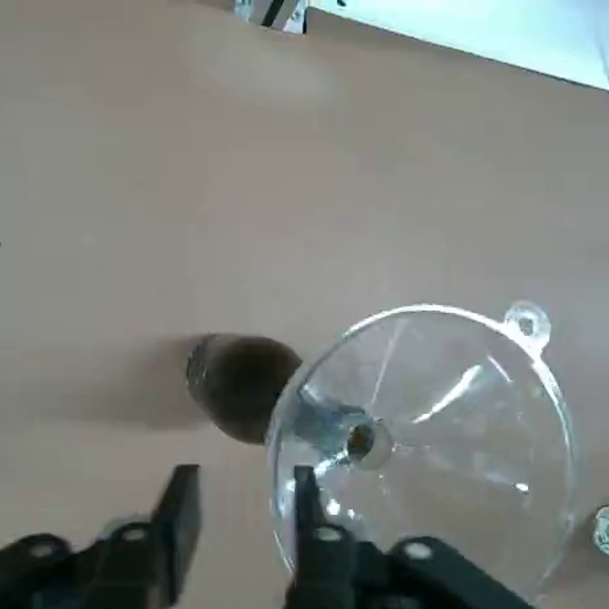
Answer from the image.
How far in front of the tool tip does the dark bottle @ (239, 374) sit along the approach axis, ignoring sideways offset?
[A] 46.2 centimeters [B] 22.6 centimeters [C] 5.4 centimeters [D] 11.1 centimeters
Answer: [B]
The dark bottle @ (239, 374) on the left side of the tool?
[A] No [B] Yes
Answer: [B]
